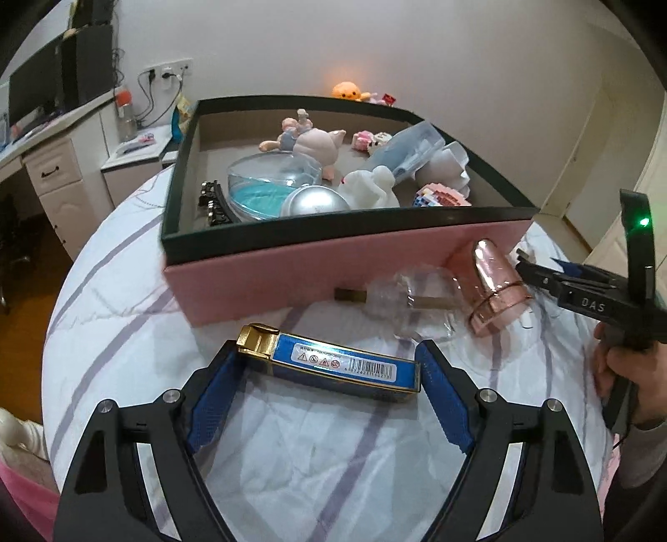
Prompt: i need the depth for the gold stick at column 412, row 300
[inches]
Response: The range from the camera to the gold stick at column 412, row 300 is 5.4in.

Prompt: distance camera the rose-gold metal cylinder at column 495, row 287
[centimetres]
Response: From the viewpoint of this photo, the rose-gold metal cylinder at column 495, row 287 is 12.5cm away.

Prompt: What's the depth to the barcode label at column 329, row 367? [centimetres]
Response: The barcode label at column 329, row 367 has a depth from the camera of 10.0cm.

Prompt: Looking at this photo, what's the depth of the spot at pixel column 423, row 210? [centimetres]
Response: From the viewpoint of this photo, the spot at pixel column 423, row 210 is 11.8cm away.

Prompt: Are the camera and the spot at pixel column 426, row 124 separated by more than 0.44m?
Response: No.

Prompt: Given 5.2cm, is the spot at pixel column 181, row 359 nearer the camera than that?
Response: No.

